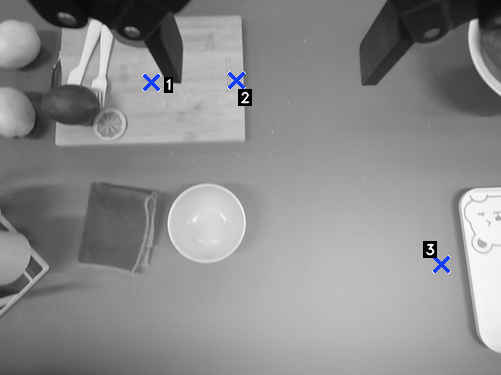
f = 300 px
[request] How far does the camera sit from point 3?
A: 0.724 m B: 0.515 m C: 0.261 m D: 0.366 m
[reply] B
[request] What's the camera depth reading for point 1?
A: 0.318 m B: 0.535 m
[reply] B
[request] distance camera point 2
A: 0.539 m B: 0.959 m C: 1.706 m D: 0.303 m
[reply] A
